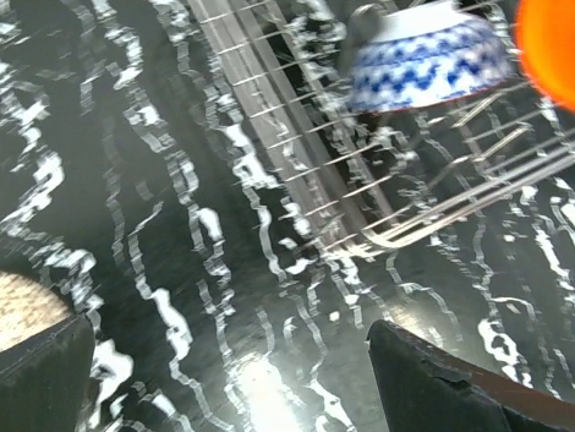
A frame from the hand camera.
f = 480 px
As a diptych made by cutting this image in two, which panel omits the blue-and-white zigzag-patterned ceramic bowl @ <434, 53>, right or left?
left
If a marble started at the dish rack @ <374, 181> and rolled straight toward the right edge of the photo, would it cross the photo's centre line?
no
